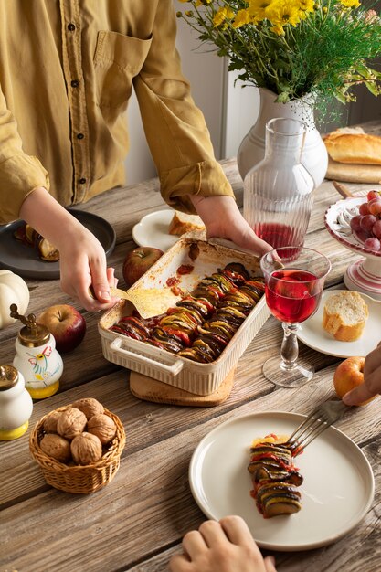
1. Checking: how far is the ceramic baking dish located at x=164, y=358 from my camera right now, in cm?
151.4 cm
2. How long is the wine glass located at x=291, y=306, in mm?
211 mm
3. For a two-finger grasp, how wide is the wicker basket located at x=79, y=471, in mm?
117 mm
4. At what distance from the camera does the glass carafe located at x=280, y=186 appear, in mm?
1836 mm
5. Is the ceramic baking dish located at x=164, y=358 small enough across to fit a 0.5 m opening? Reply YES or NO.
YES
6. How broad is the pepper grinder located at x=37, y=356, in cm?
6.6 cm
